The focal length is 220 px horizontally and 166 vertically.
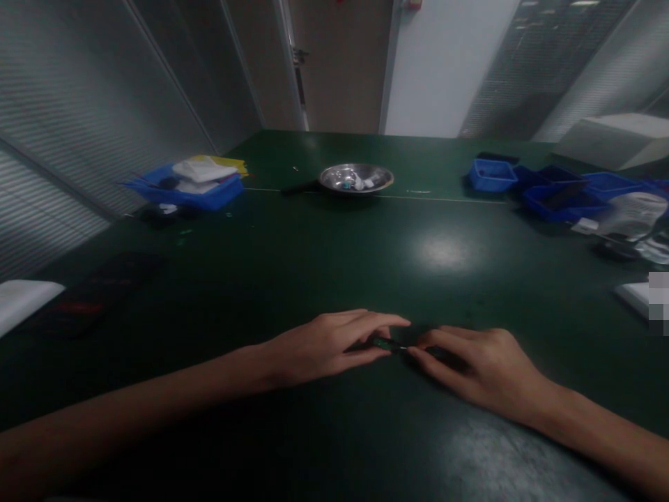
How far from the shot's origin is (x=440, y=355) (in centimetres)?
23.6

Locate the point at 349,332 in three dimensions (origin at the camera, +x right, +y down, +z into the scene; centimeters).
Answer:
(1.7, 10.9, 22.4)

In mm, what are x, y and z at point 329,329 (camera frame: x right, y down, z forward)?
(-3, 106, 228)

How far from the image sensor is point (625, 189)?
0.44 m

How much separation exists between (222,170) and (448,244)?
1.878 feet

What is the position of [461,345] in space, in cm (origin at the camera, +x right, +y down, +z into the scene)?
(12.8, 12.5, 20.9)

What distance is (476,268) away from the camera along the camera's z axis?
398 millimetres

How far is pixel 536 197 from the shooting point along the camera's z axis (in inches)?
17.70

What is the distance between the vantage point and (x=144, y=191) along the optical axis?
533 millimetres

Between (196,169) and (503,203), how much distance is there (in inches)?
30.34

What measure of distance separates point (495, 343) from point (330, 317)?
170 millimetres

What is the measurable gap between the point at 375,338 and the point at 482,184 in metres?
0.58

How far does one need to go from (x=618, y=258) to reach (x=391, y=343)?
0.49 m

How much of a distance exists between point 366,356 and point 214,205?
1.713ft

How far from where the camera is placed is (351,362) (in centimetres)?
24.5

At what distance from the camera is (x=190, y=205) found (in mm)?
530

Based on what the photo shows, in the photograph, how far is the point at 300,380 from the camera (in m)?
0.23

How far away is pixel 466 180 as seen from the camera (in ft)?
1.95
